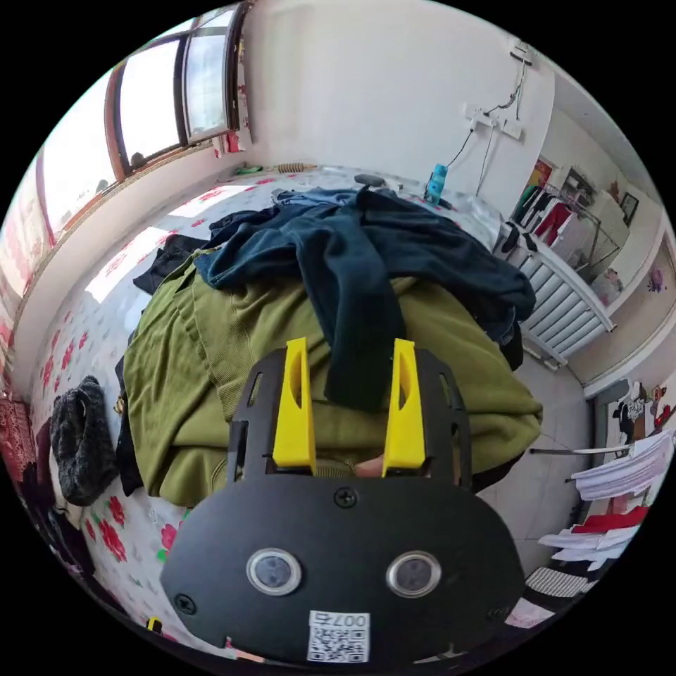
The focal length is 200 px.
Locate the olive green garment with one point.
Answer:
[233, 365]

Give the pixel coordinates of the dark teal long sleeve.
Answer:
(365, 261)

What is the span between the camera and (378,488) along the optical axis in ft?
0.148

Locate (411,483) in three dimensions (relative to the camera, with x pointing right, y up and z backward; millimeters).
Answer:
(22, -40, -45)

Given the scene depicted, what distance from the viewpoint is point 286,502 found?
4.2 centimetres

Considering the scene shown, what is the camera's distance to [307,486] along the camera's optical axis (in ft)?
0.152

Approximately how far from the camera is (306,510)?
0.041 metres

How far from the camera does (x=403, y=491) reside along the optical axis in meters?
0.043

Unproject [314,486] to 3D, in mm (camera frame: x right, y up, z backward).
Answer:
(-6, -40, -46)

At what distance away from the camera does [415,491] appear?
0.043 m

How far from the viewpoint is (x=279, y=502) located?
0.139 feet

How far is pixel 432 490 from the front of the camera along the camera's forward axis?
43 mm
